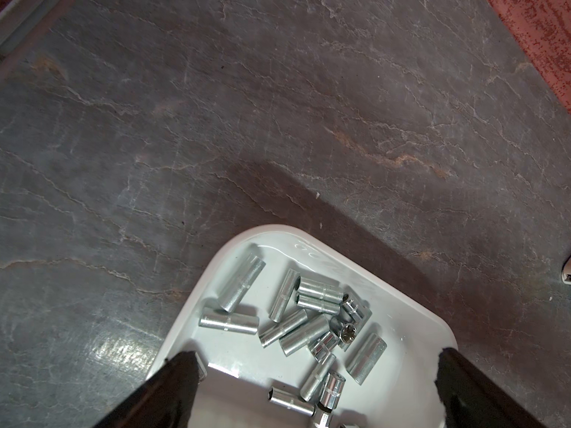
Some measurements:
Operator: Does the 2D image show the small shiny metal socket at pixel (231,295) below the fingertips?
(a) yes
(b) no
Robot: b
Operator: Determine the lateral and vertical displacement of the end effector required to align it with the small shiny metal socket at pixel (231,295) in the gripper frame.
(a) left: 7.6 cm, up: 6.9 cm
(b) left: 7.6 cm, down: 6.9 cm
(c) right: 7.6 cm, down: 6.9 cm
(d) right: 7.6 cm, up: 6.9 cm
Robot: b
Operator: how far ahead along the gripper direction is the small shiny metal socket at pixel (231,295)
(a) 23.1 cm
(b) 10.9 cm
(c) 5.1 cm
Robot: b
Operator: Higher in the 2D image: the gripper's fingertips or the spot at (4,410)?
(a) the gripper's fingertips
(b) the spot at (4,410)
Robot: a
